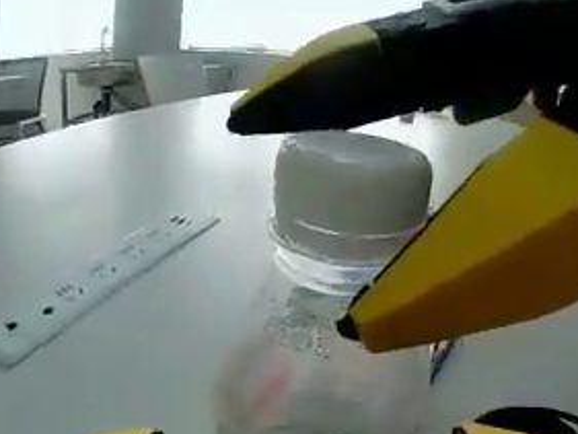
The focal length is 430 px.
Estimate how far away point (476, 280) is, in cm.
6.9
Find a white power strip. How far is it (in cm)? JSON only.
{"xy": [11, 338], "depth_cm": 25.5}
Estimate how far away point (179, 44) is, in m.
2.589
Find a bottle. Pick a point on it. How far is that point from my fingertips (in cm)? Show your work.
Where the fingertips would meet: pixel (299, 409), depth ≈ 12.4 cm
Bottle: pixel (317, 412), depth ≈ 8.9 cm
Ahead = object depth − fingertip depth = 8.9 − 12.4 = -3.5 cm
Right of the fingertips ≈ 0.5 cm
Down from the fingertips ≈ -1.4 cm
Total distance = √(ahead² + right² + down²) = √((-3.5)² + 0.5² + (-1.4)²) = 3.8 cm
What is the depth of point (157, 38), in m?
2.612
